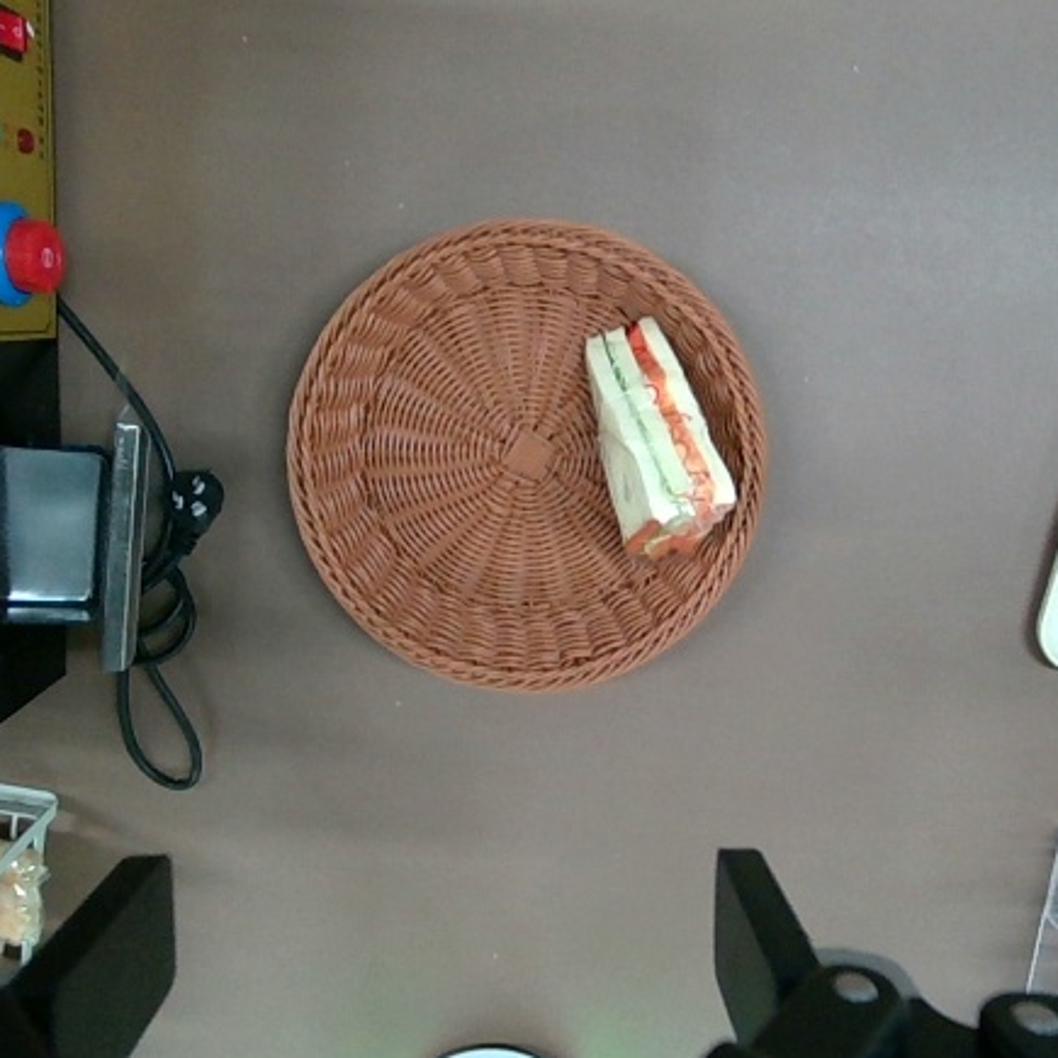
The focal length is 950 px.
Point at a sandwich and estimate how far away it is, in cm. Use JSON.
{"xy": [657, 431], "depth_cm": 53.6}
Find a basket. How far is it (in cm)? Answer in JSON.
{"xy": [453, 470], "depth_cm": 61.0}
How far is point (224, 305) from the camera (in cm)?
60.3
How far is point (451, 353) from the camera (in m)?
0.596
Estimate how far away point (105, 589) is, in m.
0.557
